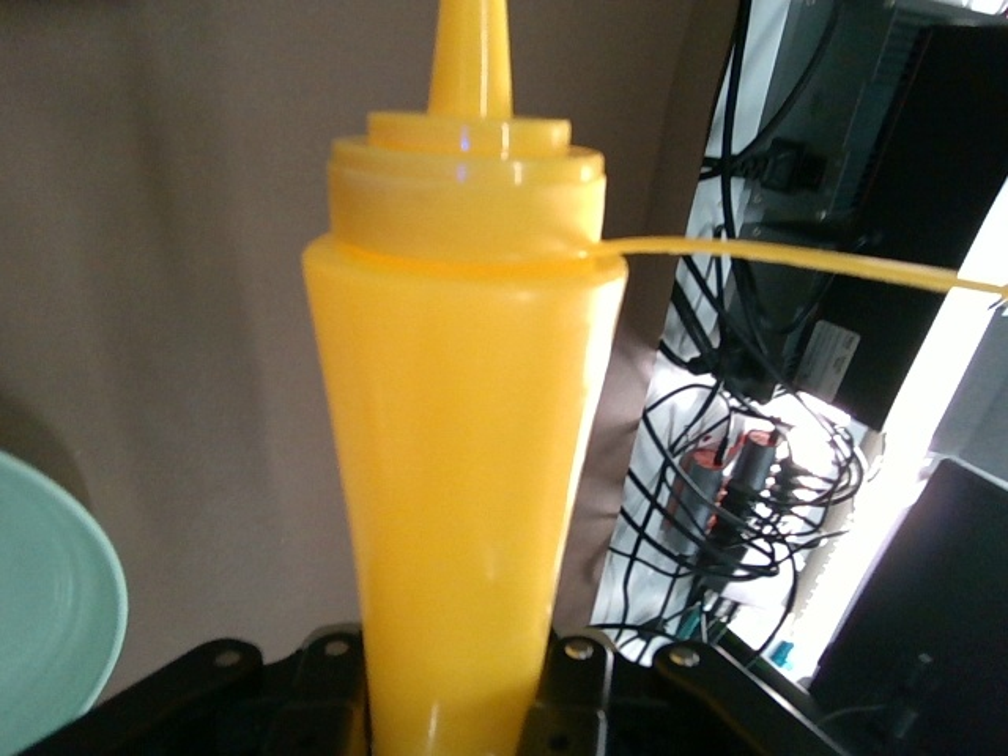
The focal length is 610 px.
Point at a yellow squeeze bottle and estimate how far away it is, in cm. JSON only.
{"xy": [466, 290], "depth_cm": 7.0}
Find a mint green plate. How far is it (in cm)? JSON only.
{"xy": [60, 574], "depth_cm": 23.3}
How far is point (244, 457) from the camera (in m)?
0.273
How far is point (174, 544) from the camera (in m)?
0.271
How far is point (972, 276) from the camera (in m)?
0.348
